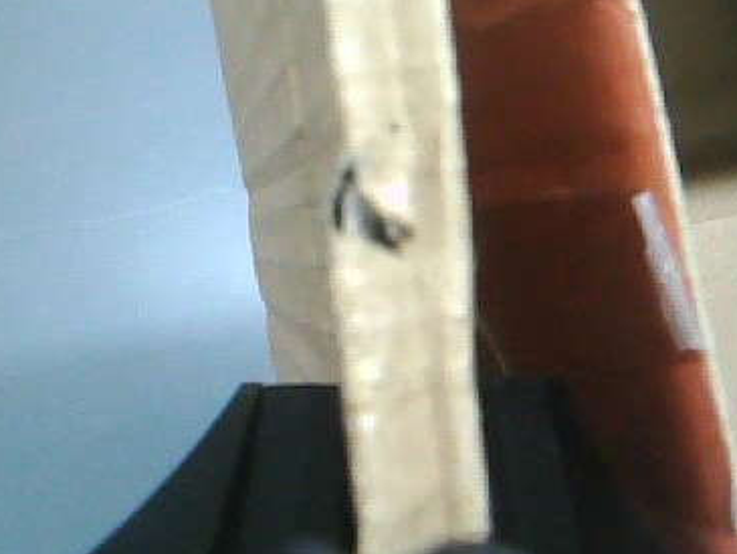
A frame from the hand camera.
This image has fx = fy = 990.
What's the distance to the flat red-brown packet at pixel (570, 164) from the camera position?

4.8 in

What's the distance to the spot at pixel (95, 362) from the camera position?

43.2 in

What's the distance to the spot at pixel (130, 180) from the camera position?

42.2 in

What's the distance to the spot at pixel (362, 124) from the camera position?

3.4 in

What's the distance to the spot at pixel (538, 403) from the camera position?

4.1 in

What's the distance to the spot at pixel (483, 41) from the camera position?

5.3 in

